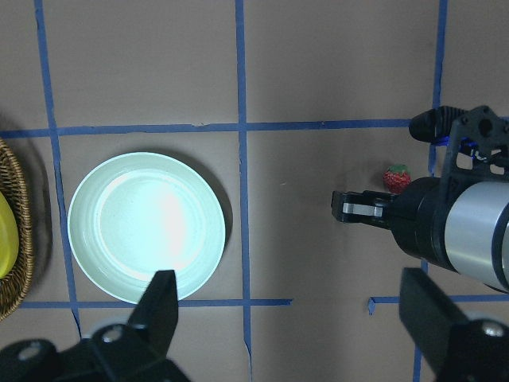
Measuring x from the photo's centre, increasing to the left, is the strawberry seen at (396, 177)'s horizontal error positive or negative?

negative

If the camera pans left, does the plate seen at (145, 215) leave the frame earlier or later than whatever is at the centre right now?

later

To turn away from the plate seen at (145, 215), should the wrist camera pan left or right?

right

